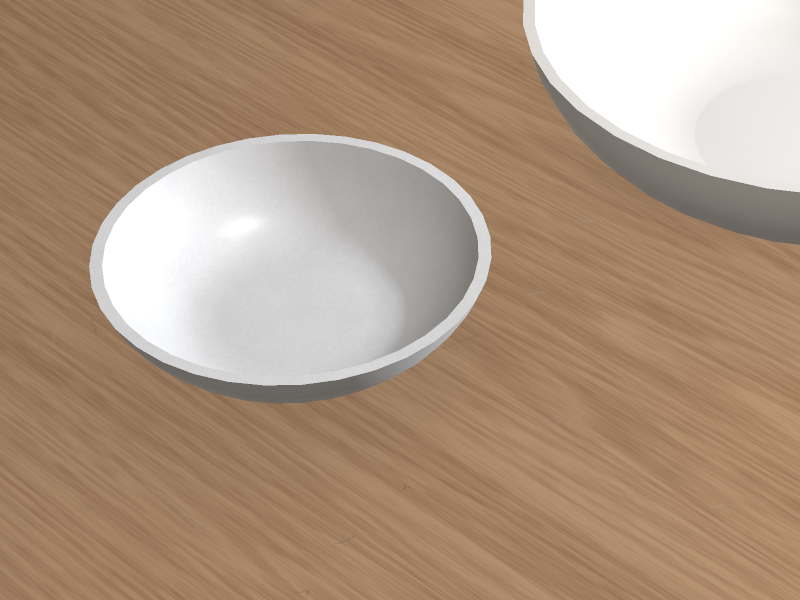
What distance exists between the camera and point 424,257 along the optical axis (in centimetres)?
55.5

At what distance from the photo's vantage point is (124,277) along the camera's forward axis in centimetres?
54.2

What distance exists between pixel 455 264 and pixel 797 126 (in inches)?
4.51

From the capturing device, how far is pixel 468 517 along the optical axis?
500 mm

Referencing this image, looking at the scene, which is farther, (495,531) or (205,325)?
(205,325)

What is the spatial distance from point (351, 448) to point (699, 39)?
0.584 ft

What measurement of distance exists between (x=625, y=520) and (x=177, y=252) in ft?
0.440

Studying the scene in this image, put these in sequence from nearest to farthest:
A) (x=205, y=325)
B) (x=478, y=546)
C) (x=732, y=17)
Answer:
(x=478, y=546) < (x=205, y=325) < (x=732, y=17)

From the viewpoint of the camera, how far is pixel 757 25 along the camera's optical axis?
631 mm

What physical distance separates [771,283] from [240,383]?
0.462 feet

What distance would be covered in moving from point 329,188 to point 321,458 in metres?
0.084

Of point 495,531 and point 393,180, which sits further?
point 393,180

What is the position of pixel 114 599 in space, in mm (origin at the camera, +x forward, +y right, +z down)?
(484, -60, 63)

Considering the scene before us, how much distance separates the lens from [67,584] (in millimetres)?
487

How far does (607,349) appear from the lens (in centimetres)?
54.2

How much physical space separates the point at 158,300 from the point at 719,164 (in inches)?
5.95

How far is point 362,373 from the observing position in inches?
19.75

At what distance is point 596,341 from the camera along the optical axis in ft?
1.785

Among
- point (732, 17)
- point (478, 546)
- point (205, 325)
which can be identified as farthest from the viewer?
point (732, 17)

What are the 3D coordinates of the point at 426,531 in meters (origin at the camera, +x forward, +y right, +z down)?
(0.497, 0.006, 0.050)

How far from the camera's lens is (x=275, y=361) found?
1.755 feet

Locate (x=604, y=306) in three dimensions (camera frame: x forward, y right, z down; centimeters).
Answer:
(55.4, 5.0, 0.2)
